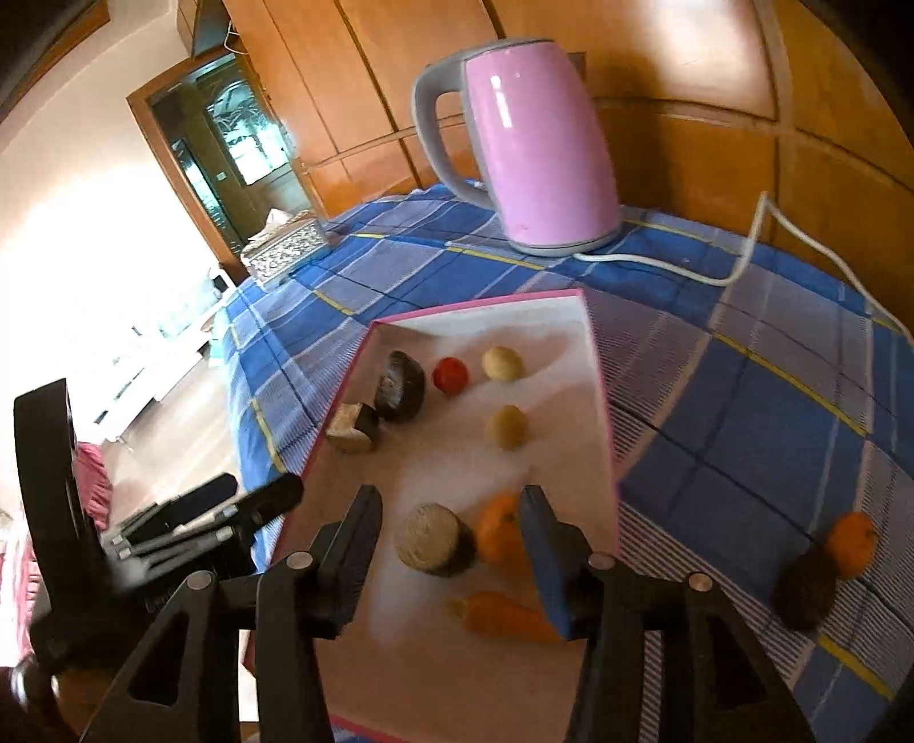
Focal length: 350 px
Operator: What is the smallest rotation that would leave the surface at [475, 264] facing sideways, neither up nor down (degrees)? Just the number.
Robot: 90
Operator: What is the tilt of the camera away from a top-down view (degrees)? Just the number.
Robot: 48
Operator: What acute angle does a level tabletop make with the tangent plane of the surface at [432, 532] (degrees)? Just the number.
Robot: 7
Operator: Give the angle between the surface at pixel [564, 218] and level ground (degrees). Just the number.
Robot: 82
